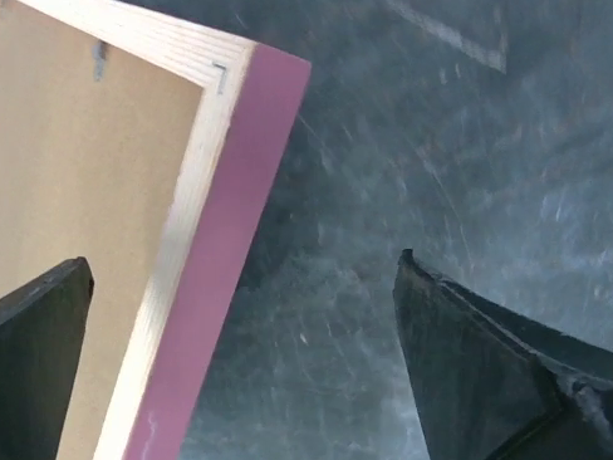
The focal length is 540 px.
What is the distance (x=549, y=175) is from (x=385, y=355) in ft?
0.419

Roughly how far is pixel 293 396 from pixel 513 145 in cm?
19.8

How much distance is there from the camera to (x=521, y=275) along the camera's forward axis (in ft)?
0.882

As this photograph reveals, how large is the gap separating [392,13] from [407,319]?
189 millimetres

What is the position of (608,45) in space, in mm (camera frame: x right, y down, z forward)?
(124, -76, 235)

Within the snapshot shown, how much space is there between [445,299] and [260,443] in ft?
0.953

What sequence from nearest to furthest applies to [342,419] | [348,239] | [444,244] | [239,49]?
[239,49] < [444,244] < [348,239] < [342,419]

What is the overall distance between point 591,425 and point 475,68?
22.1cm

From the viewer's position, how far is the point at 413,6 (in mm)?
269

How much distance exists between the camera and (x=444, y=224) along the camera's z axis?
0.282m

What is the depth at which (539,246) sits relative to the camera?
10.34 inches

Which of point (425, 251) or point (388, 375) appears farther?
point (388, 375)

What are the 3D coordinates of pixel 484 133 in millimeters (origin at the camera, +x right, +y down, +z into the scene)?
(83, -46, 265)

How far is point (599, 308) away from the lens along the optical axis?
0.256m

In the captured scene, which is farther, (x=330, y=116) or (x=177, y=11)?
(x=177, y=11)

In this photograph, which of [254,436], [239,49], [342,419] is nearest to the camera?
[239,49]

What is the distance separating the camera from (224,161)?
0.144 metres

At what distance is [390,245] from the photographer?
0.978 feet

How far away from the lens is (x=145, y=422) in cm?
16.0

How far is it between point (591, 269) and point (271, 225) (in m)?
0.168

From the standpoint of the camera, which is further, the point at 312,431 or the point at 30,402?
the point at 312,431

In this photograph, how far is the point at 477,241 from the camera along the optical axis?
27.5 cm

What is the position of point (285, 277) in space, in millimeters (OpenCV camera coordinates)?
(-13, 29, 335)
